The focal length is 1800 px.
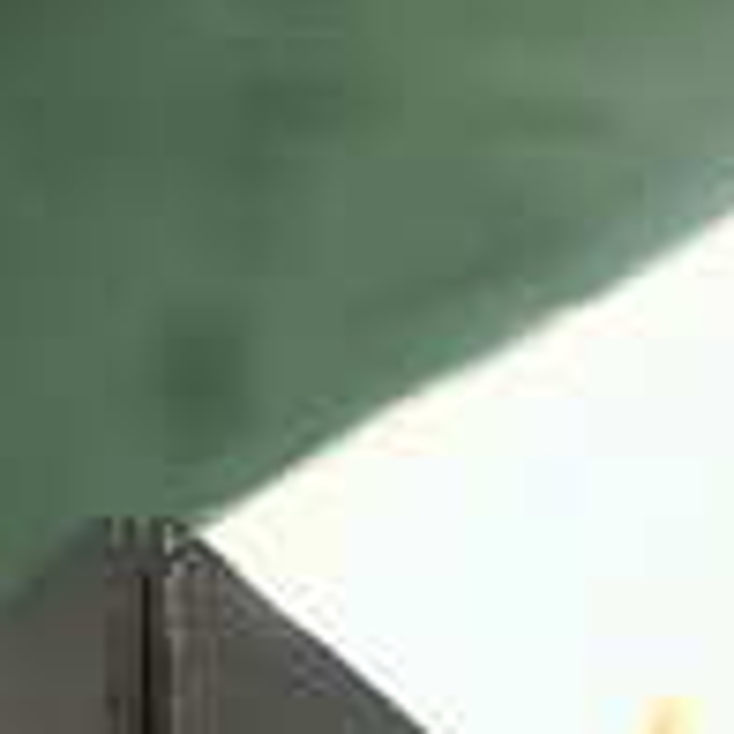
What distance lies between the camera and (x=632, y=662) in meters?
0.520

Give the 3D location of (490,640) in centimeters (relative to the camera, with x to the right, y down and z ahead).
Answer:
(3.1, 6.9, 46.7)

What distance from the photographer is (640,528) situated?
50.9 centimetres

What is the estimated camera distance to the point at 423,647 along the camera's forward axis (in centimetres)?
44.7

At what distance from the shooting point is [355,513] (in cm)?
41.1

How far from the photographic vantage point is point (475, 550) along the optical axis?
0.452 metres

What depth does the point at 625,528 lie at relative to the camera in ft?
1.648

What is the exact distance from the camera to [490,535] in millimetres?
456

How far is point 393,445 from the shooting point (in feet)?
1.364

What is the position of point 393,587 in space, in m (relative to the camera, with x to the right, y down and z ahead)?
(0.006, 0.052, 0.430)

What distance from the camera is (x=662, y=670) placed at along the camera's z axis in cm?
53.4
